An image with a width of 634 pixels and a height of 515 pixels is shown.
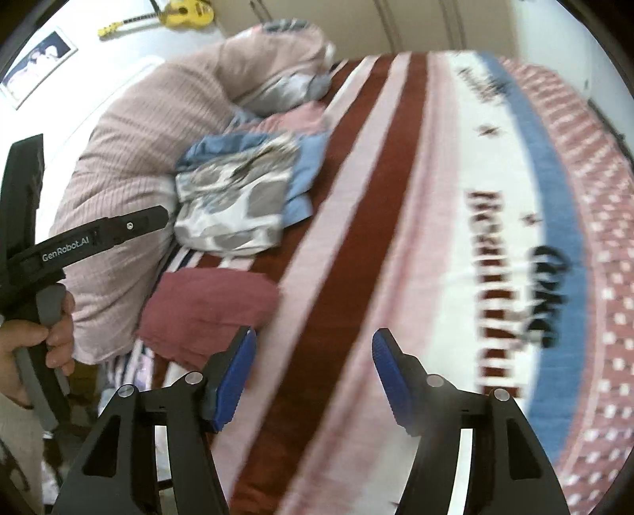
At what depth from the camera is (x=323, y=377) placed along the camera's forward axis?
25.7cm

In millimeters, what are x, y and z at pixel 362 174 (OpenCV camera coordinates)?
(87, -163, 391)

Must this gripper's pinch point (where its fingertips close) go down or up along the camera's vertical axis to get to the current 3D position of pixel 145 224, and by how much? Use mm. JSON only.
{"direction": "up", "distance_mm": 69}

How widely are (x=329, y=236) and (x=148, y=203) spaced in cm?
38.1

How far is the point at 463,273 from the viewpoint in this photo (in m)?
0.247

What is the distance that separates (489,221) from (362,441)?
310 mm

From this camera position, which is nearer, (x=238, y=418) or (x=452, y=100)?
(x=238, y=418)

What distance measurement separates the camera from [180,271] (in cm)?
43.3

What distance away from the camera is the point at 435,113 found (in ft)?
1.305

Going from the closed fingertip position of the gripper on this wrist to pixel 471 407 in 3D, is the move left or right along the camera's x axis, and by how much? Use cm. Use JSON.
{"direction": "right", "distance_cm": 5.2}

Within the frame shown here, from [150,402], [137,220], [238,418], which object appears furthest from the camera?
[238,418]

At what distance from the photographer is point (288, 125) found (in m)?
0.454

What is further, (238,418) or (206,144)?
(206,144)

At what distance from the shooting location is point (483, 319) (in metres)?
0.215

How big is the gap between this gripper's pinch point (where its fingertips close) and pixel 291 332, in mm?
178

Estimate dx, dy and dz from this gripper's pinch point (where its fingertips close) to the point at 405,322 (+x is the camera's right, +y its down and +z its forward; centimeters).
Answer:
(10.3, 2.1, 12.3)

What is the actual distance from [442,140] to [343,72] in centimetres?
63.6

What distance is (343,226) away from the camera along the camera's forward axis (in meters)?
0.352

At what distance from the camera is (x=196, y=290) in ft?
1.176

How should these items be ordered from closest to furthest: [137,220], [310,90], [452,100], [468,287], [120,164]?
[137,220], [468,287], [120,164], [452,100], [310,90]

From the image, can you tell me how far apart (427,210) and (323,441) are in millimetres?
320

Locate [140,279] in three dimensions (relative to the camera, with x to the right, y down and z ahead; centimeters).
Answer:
(-39.0, 2.1, 45.9)

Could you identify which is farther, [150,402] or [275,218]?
[275,218]

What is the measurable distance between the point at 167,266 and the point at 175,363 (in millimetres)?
255

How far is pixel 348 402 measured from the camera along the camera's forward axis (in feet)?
0.761

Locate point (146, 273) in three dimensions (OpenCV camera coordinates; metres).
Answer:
(-0.385, 0.007, 0.476)

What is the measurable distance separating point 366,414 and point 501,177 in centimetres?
38.5
